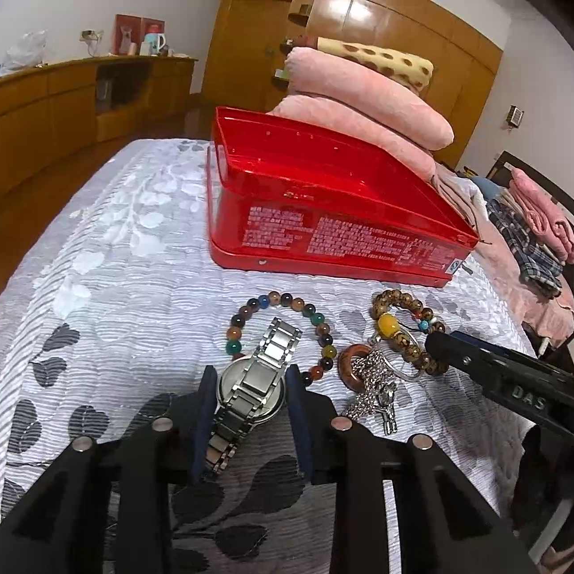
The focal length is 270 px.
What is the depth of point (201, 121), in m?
2.085
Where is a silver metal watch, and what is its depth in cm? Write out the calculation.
Location: (252, 388)
Edges: (224, 371), (272, 417)
Span in pixels = √((272 - 224)² + (417 - 371)²) = 66 px
Physical span ≈ 2.9 cm
Distance from the camera = focal length · physical span / span in pixels = 270 · 2.9 / 66 = 11.9 cm
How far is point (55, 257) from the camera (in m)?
0.150
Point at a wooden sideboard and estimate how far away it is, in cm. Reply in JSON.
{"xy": [69, 121], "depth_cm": 100.9}
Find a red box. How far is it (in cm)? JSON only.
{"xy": [301, 197], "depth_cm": 14.3}
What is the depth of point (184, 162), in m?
0.282
